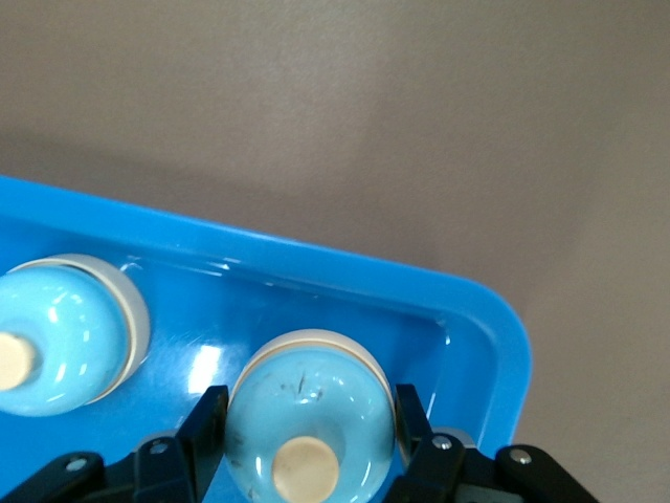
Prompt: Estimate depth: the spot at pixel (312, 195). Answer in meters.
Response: 0.177 meters

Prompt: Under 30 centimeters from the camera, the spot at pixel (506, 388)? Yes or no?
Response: Yes

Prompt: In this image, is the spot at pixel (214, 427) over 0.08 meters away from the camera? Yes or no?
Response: Yes

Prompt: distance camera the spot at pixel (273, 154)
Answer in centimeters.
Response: 17.4 centimeters

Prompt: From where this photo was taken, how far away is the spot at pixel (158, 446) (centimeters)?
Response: 11.1 centimeters

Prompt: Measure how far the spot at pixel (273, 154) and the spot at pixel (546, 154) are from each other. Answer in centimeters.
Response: 11.9 centimeters

